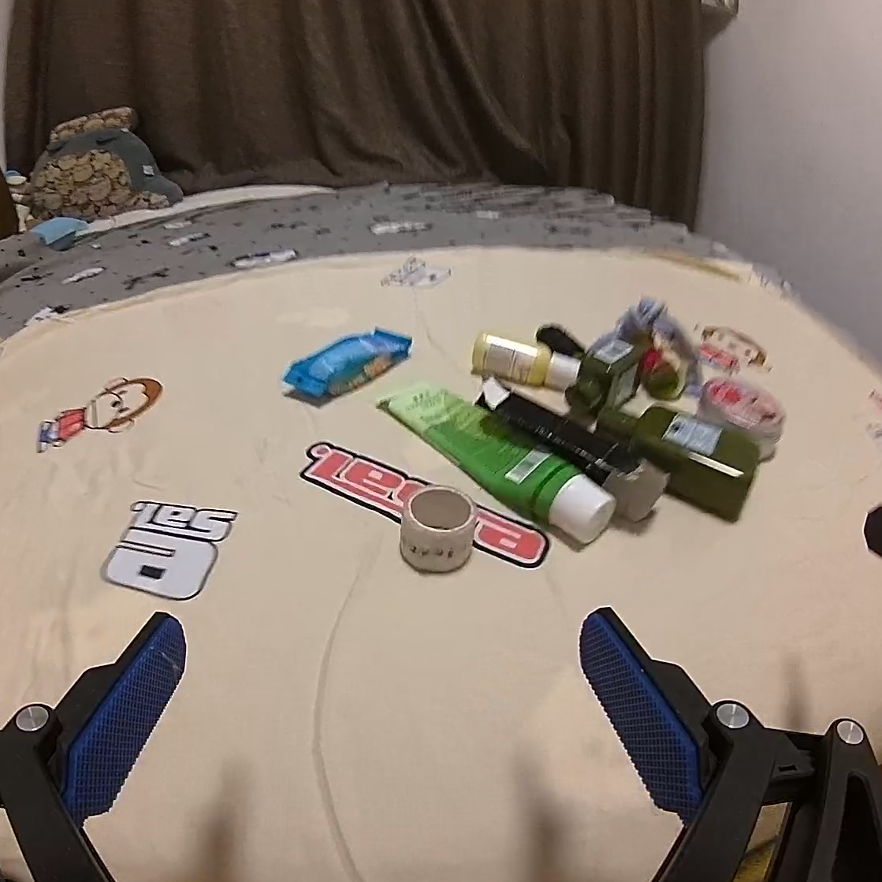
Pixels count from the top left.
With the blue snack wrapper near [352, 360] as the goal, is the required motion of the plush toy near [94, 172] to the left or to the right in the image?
right
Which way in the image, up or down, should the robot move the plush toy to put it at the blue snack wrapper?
down
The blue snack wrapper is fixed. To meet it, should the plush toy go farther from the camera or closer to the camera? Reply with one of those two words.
closer
